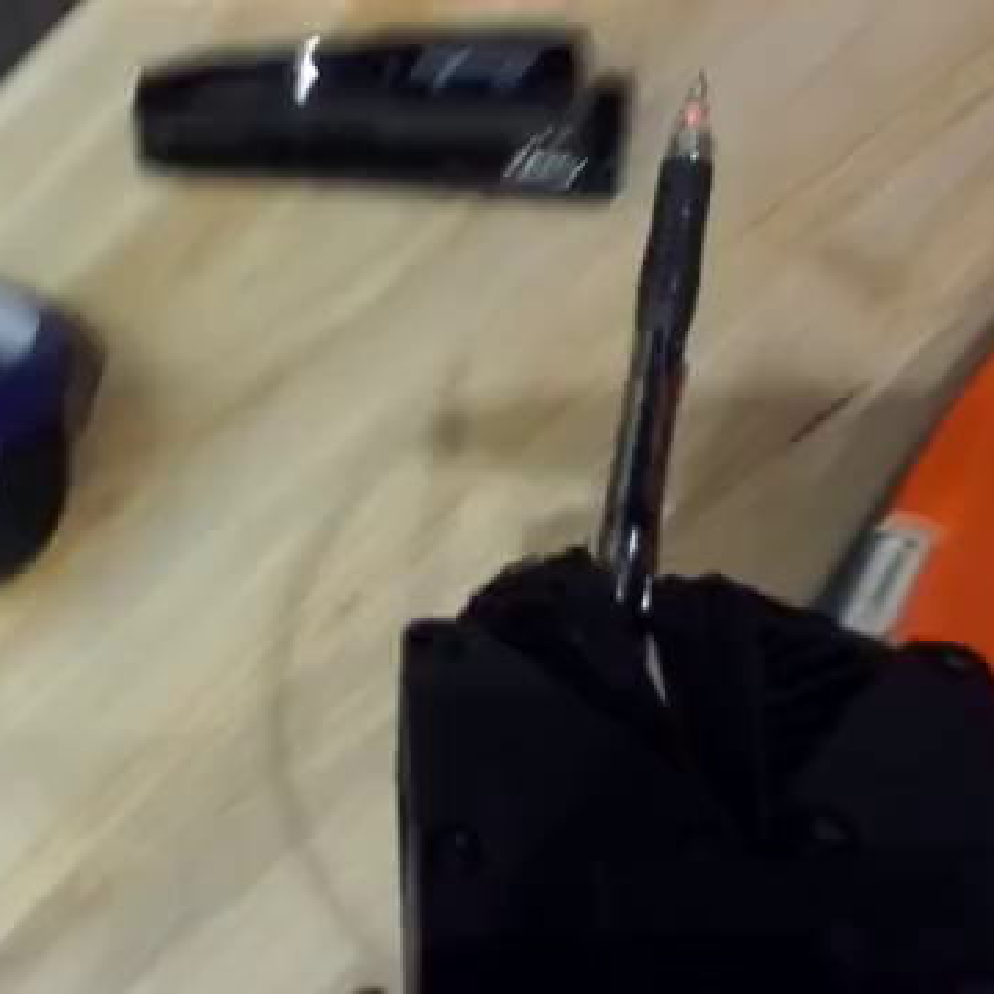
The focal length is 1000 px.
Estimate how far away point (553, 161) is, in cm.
34.8
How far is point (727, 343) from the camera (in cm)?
34.6
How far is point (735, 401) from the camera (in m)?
0.34
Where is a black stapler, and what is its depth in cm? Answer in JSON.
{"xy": [440, 109], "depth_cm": 31.5}
